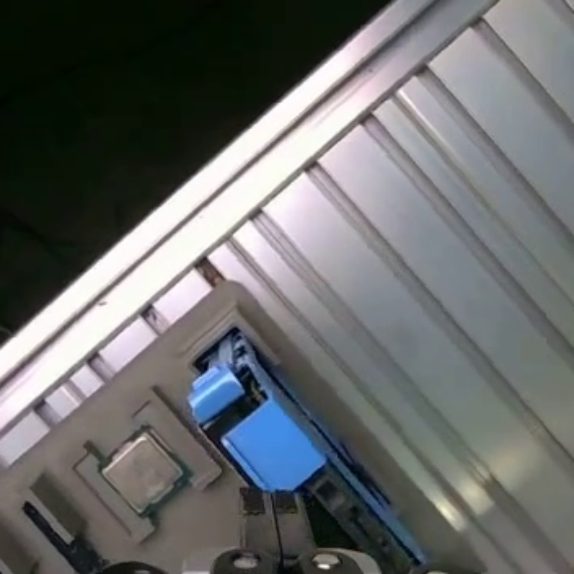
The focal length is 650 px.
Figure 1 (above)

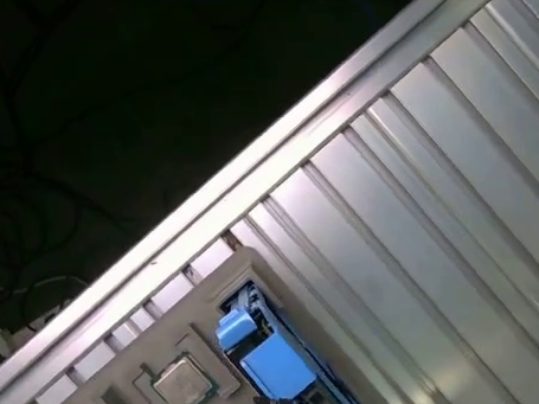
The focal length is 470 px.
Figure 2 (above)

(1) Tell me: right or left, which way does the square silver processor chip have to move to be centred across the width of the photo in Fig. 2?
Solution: right
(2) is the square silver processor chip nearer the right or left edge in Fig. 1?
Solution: left
